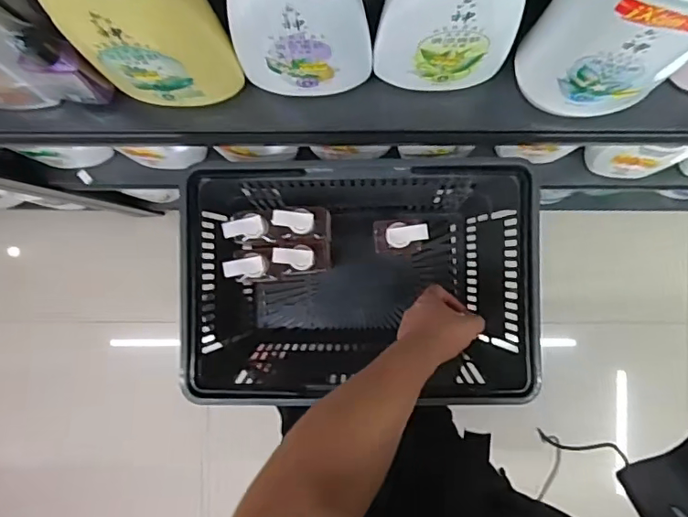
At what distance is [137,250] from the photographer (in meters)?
1.98

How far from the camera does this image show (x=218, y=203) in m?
0.84

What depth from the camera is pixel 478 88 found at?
50.3 centimetres

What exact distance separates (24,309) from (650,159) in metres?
1.64

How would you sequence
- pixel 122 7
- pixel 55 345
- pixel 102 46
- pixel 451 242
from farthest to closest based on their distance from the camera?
pixel 55 345
pixel 451 242
pixel 102 46
pixel 122 7

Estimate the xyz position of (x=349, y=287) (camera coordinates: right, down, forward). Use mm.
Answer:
(11, 53, 977)

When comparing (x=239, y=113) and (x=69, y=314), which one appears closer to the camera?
(x=239, y=113)

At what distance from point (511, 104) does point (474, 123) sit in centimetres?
4.4

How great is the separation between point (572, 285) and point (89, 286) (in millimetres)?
1719

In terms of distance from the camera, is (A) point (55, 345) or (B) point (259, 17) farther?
(A) point (55, 345)

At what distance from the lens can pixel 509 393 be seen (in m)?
0.71

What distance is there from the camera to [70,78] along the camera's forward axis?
43.9 centimetres

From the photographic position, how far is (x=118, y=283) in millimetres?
1938

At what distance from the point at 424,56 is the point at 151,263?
1.81m

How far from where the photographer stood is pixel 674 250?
1.78 metres

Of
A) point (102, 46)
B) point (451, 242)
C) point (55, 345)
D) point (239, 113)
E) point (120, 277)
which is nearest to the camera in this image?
point (102, 46)

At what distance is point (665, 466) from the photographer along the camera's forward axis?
0.957ft

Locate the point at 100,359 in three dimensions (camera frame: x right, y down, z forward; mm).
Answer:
(-851, 352, 1884)

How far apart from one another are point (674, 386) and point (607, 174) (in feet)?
4.46

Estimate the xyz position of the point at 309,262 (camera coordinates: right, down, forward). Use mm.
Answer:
(-48, 5, 753)

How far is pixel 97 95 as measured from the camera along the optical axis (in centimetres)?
47.4

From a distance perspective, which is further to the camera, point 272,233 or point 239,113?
point 272,233

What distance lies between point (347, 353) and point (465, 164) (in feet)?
1.28
